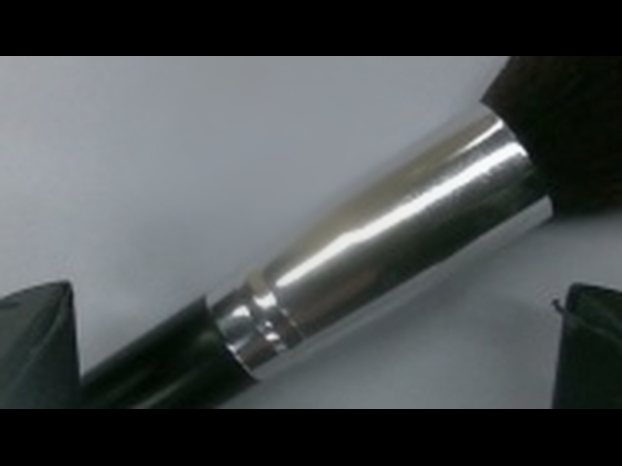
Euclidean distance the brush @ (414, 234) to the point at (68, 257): 2.5in.
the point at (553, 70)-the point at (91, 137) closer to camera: The point at (553, 70).
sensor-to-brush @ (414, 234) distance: 4.2in.
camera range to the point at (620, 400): 3.2in.
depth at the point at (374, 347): 4.9in.
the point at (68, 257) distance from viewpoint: 5.1in.
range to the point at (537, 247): 4.8in.
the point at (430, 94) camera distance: 4.9in.
